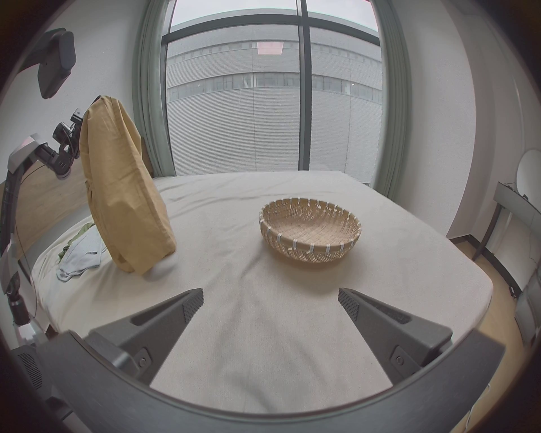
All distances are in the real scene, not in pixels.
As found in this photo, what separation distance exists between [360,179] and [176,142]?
2046 mm

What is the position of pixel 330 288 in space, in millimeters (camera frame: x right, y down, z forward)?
(125, 146, 268)

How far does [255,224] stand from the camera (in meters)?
0.501

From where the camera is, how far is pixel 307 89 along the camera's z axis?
3.319 feet

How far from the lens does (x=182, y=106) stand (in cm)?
112.2

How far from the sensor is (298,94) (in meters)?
1.141

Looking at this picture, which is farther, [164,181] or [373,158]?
[373,158]

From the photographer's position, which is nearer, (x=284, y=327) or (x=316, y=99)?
(x=284, y=327)

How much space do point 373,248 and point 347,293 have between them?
0.379 metres

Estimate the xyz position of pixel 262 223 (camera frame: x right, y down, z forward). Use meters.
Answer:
(-0.017, 0.016, 0.342)

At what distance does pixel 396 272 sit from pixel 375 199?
56.1 centimetres

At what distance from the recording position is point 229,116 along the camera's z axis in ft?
4.007

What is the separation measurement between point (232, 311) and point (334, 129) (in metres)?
1.566

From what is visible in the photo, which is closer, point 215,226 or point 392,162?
point 215,226

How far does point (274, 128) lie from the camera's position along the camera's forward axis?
129.8 cm

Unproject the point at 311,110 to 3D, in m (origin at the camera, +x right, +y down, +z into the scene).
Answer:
(0.386, -0.983, 1.131)

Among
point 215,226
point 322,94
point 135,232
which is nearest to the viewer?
point 135,232

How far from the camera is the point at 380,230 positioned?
44.5cm

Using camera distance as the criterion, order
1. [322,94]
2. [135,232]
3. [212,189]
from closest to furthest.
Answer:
[135,232], [212,189], [322,94]

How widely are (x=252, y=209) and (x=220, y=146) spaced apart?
1.096 metres

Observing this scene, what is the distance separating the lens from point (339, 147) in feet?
4.216

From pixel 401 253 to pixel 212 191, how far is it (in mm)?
904

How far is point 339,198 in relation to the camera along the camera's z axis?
707 mm
